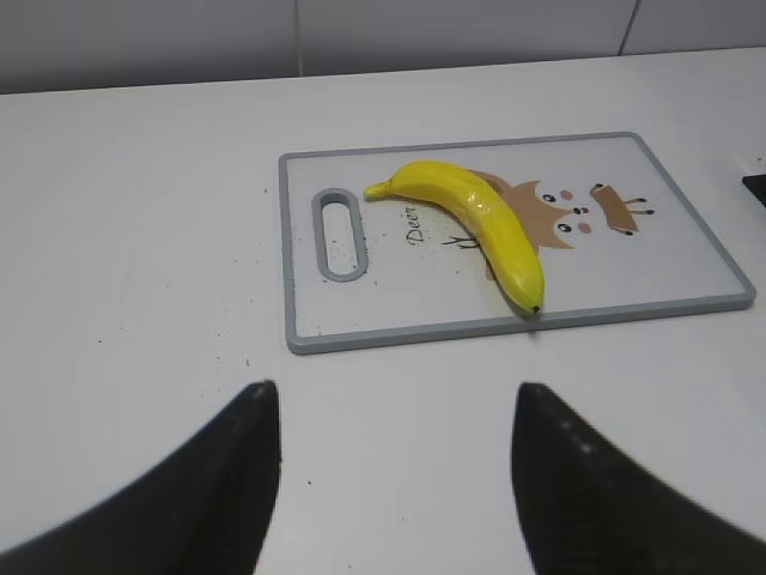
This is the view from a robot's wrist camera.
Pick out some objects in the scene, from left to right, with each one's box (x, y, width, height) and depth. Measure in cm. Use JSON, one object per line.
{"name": "white cutting board", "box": [280, 133, 475, 220], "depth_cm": 48.4}
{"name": "yellow banana", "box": [365, 161, 180, 153], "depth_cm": 42.0}
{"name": "black object", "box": [742, 174, 24, 32], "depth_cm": 54.3}

